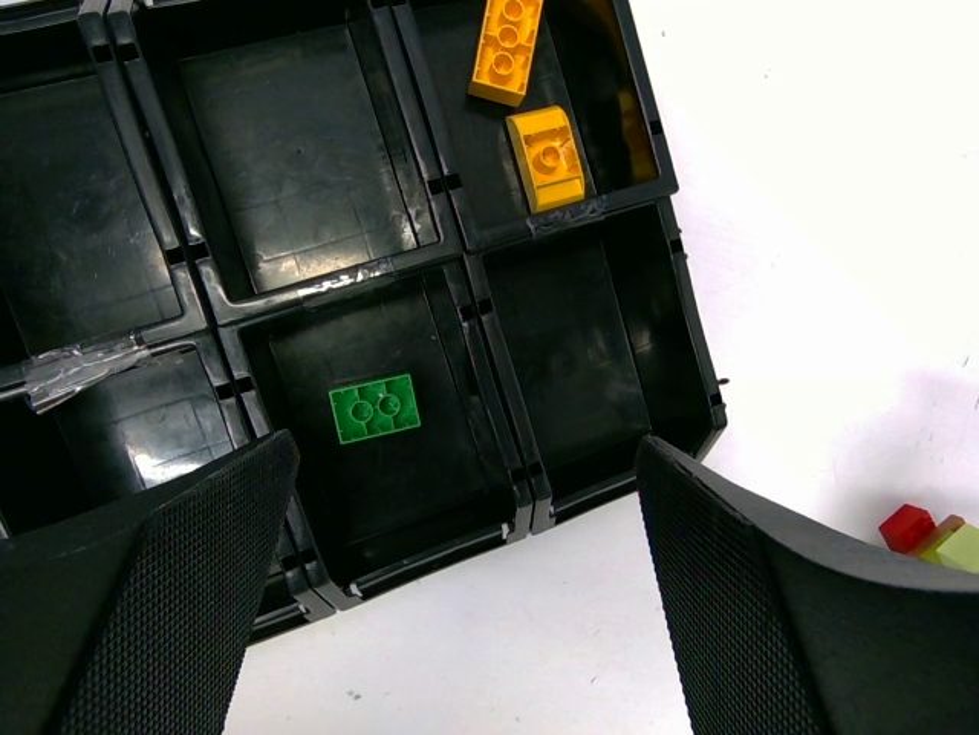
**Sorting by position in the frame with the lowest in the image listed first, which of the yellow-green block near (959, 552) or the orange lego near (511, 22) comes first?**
the yellow-green block

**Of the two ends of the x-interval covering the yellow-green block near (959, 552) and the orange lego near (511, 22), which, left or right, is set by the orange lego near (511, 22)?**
left

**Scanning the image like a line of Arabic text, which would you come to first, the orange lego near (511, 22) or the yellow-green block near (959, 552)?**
the yellow-green block

